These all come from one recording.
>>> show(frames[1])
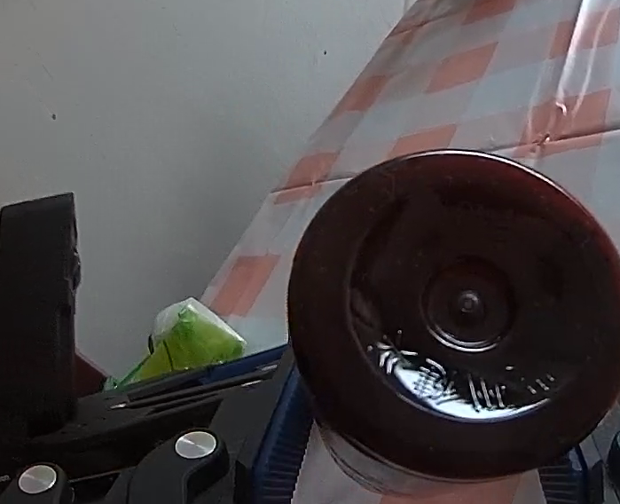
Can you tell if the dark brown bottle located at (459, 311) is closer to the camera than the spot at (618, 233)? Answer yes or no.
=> Yes
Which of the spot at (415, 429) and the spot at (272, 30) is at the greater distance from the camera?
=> The spot at (272, 30)
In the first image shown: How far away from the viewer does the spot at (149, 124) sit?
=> Approx. 625 mm
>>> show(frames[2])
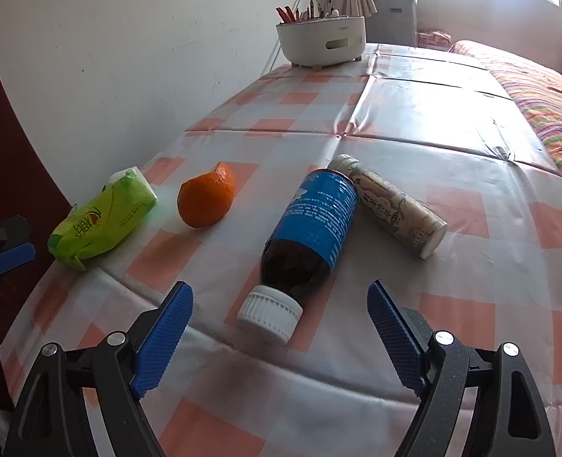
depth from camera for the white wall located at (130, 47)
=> Approx. 396 mm
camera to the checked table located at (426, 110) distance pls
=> Approx. 300 mm
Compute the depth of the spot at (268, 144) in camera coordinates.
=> Approx. 301 mm
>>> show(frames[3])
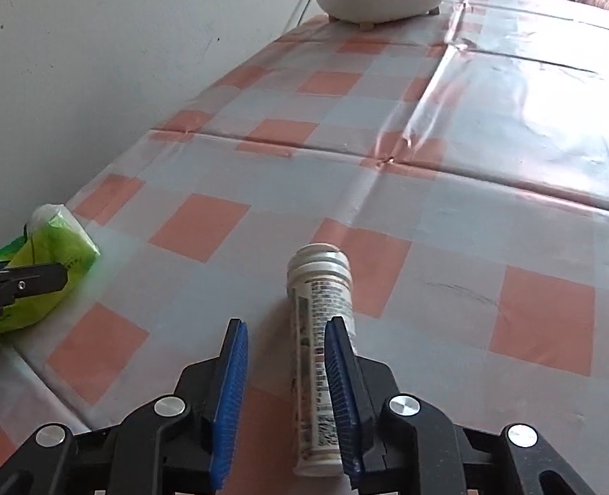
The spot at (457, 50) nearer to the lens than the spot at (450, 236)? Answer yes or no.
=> No
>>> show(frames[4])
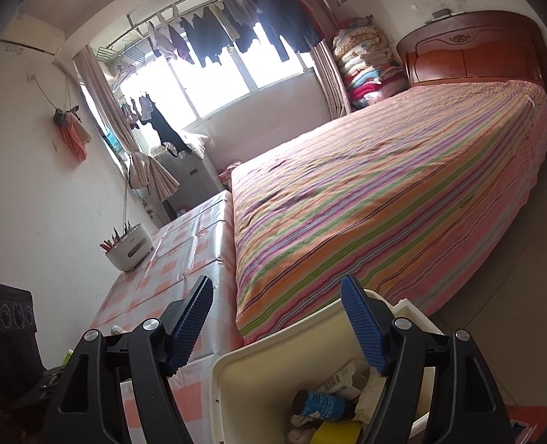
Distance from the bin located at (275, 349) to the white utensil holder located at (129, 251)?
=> Approx. 760 mm
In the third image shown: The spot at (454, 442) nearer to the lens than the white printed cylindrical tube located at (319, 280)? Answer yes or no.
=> Yes
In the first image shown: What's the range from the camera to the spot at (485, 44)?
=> Approx. 423 mm
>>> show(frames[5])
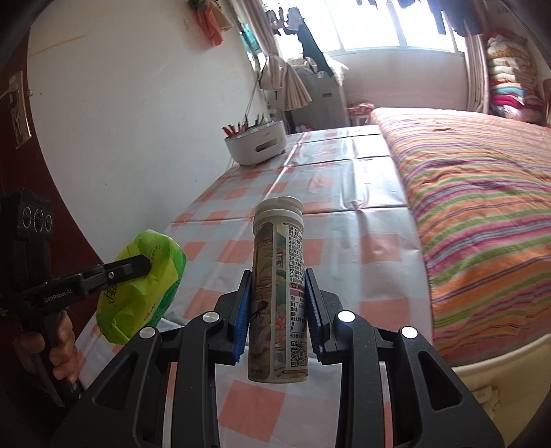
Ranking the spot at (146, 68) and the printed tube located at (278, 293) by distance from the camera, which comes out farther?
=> The spot at (146, 68)
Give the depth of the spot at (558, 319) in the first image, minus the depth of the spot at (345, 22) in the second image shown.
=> -350 mm
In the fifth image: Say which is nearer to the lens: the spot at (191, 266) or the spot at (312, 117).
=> The spot at (191, 266)
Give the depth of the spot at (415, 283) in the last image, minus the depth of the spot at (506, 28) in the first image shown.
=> -217 mm
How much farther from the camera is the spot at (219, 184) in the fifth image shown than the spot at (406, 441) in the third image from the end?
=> 599 mm
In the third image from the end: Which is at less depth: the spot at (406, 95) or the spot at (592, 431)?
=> The spot at (592, 431)
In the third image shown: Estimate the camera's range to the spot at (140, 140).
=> Approx. 376 mm
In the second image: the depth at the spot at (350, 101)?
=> Approx. 351 mm
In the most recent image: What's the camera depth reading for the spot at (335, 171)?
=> Approx. 499 mm
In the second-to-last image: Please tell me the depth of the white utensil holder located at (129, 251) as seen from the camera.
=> Approx. 739 mm
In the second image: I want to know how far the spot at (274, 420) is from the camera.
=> Approx. 111 mm
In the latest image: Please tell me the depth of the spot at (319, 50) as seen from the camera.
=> Approx. 1291 mm
